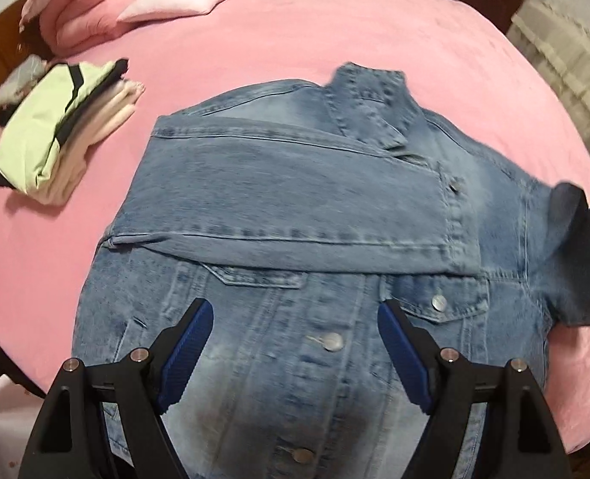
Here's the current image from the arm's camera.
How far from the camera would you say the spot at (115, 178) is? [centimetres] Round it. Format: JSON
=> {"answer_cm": 32}
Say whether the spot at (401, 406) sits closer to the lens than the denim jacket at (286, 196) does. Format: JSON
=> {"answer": true}
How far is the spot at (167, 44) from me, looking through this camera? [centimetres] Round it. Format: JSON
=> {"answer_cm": 52}
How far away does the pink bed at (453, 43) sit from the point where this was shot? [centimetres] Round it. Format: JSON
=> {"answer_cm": 50}
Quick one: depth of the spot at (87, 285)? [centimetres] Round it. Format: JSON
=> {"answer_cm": 25}
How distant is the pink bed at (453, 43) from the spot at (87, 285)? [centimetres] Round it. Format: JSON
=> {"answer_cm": 101}
